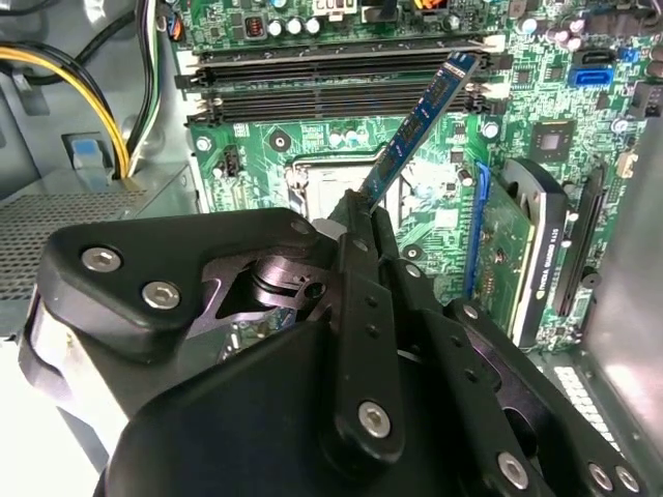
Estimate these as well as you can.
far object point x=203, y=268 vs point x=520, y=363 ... point x=520, y=363
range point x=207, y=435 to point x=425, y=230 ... 21 cm
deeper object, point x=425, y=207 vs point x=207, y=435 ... point x=425, y=207
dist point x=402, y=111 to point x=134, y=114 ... 15 cm
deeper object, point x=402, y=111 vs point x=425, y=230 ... point x=425, y=230
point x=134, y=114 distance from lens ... 23 cm
